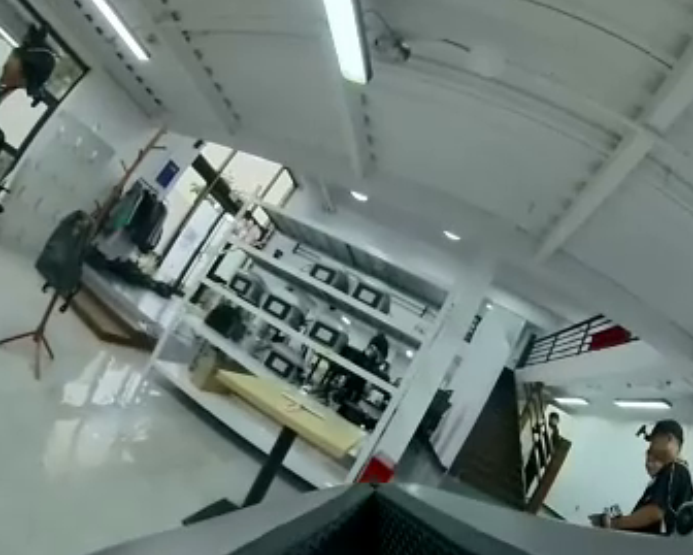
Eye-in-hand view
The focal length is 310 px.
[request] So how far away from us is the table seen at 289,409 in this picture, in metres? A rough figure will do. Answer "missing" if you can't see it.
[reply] About 1.2 m from the camera.
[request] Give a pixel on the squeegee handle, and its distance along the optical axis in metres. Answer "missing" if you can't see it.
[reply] missing
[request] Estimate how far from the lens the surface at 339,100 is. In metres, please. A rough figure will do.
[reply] Close to 2.3 m.
